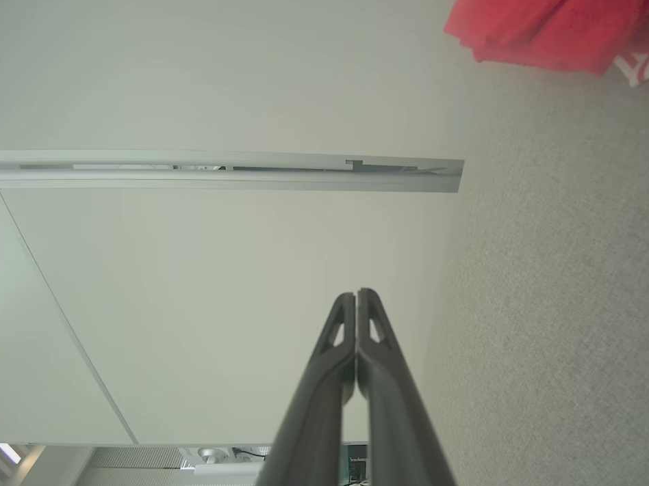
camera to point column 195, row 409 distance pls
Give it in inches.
42.6 in or so.

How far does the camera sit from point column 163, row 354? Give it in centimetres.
Roughly 97.7 cm from the viewpoint.

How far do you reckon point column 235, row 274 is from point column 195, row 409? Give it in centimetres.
Roughly 55.2 cm.

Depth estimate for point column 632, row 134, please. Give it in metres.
Roughly 0.151 m from the viewpoint.

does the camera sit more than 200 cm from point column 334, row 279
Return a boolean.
false

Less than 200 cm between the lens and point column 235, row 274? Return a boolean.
true

